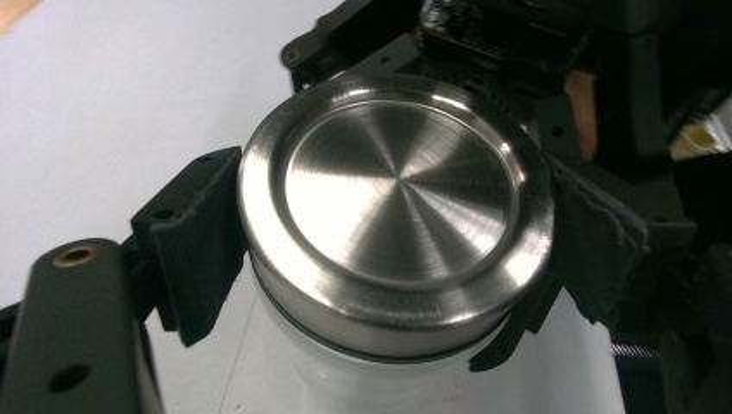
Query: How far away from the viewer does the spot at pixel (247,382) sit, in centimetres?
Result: 19.2 cm or so.
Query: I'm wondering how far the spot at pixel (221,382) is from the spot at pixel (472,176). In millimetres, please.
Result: Looks like 173 mm.
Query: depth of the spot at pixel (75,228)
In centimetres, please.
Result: Estimated at 23.7 cm.
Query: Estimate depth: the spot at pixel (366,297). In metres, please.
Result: Estimated at 0.071 m.
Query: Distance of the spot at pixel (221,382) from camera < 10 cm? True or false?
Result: False.
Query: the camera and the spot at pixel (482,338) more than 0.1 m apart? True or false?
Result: False.
